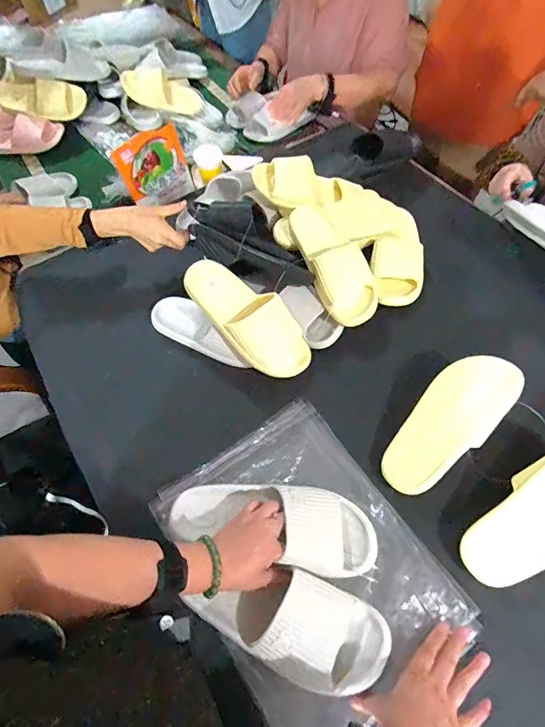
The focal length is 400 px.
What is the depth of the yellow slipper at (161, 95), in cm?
131.9
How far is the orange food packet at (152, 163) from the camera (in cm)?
96.9
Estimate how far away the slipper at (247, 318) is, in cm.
70.5
